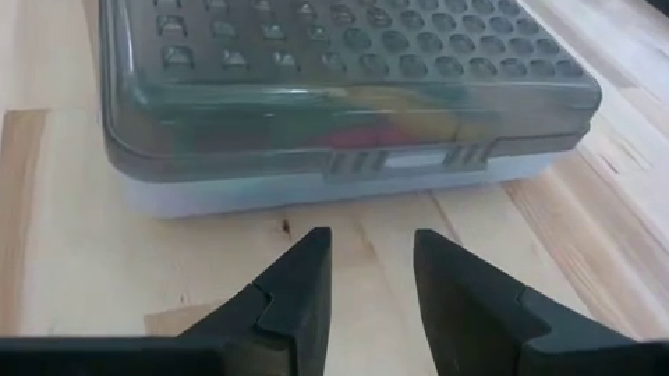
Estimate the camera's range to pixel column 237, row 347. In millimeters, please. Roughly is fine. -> It's 37 millimetres away.
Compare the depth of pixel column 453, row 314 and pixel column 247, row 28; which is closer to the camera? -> It looks like pixel column 453, row 314 is nearer.
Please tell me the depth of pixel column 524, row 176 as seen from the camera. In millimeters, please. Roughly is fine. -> Around 233 millimetres.
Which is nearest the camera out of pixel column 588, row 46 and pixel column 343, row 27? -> Looks like pixel column 343, row 27.
